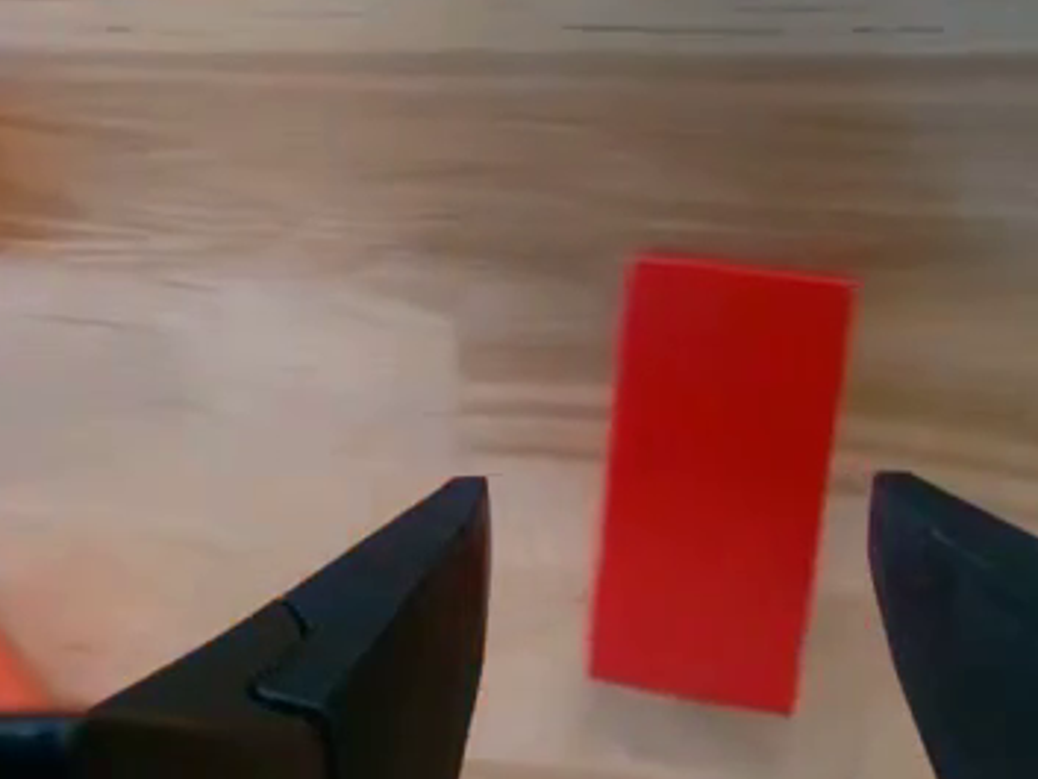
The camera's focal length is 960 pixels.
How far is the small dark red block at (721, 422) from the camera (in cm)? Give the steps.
Actual span ≈ 6.1 cm
Edge pixels: (682, 698), (744, 264)
Span in pixels = √((744 − 682)² + (698 − 264)²) = 438 px
Distance from the camera = focal length × actual span ÷ span in pixels = 960 × 6.1 ÷ 438 = 13.4 cm
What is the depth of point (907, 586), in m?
0.094
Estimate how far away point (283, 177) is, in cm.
15.0
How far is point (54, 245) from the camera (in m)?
0.161
